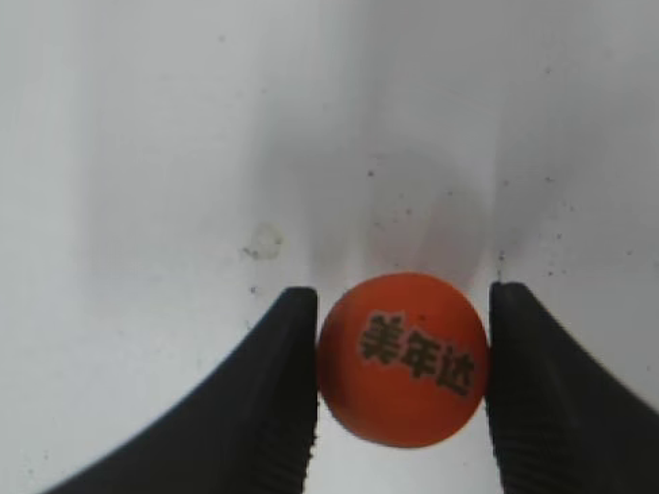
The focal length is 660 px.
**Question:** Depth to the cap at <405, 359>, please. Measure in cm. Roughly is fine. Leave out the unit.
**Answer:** 10

